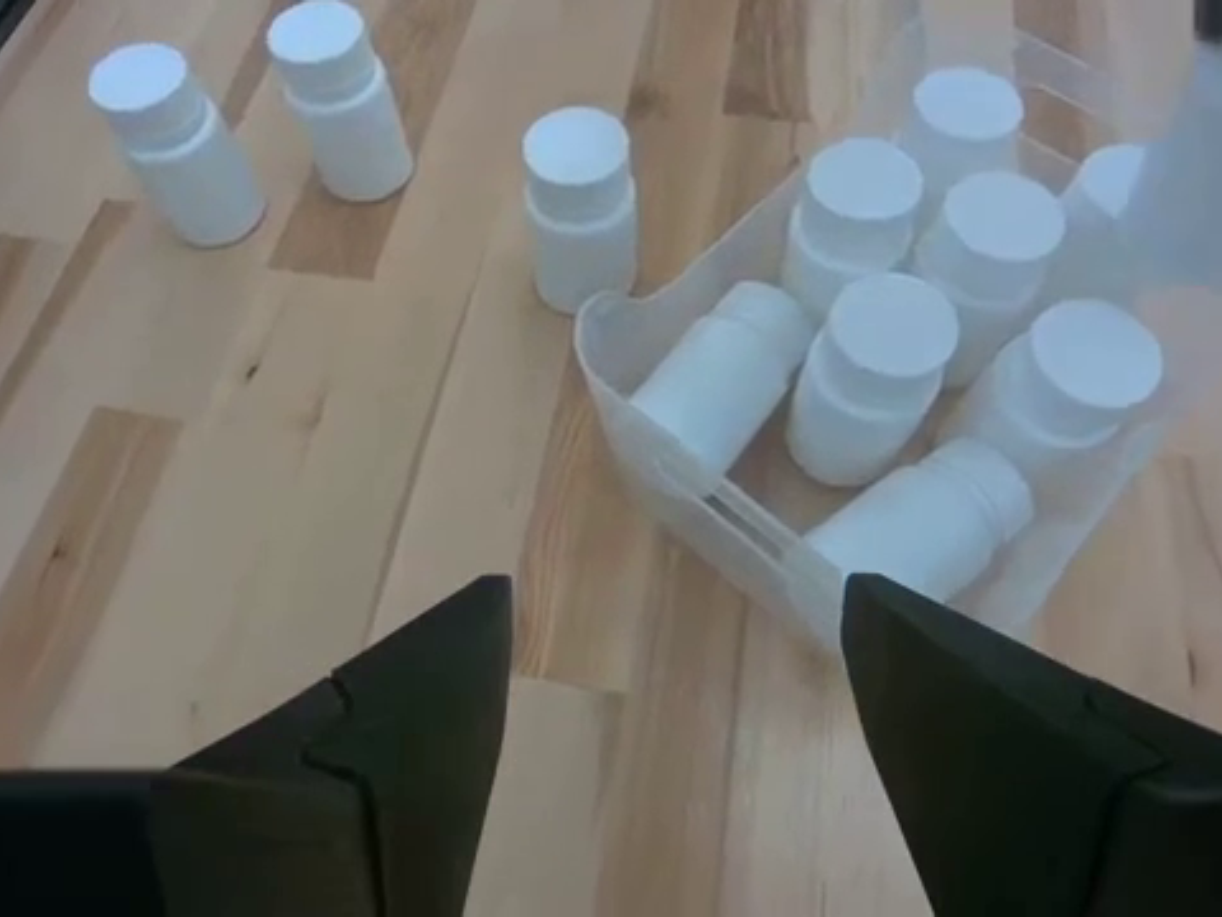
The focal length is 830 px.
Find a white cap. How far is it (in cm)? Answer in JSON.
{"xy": [579, 143], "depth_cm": 27.3}
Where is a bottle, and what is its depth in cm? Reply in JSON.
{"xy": [176, 141], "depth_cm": 30.5}
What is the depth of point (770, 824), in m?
0.245
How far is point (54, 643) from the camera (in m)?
0.277
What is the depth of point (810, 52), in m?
0.390
